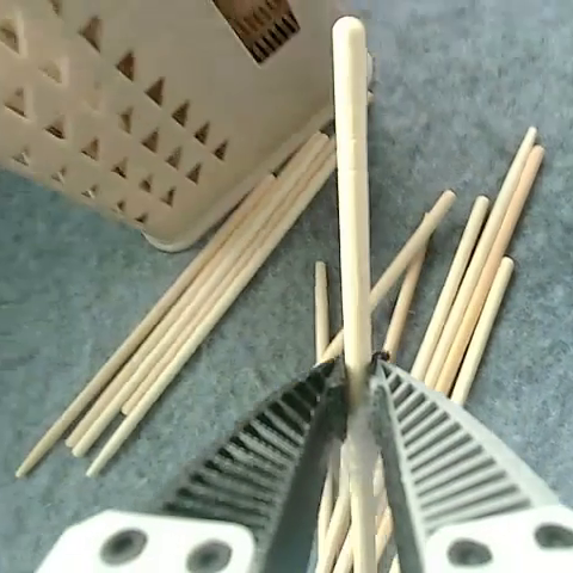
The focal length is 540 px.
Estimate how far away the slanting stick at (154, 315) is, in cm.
26.6
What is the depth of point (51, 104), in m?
0.17
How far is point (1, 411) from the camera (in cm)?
27.8
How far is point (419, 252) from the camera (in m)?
0.24
